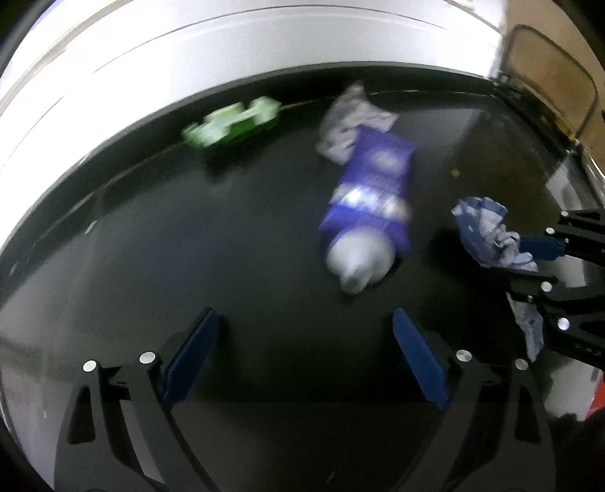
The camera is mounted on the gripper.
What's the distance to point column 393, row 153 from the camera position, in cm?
Roughly 15.9 cm

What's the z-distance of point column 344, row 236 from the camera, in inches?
Roughly 4.5 in

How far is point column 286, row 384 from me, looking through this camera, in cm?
Roughly 10.1 cm

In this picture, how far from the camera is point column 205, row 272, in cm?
Roughly 13.0 cm

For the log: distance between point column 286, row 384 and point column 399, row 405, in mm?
Roughly 61 mm

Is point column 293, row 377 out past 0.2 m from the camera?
No

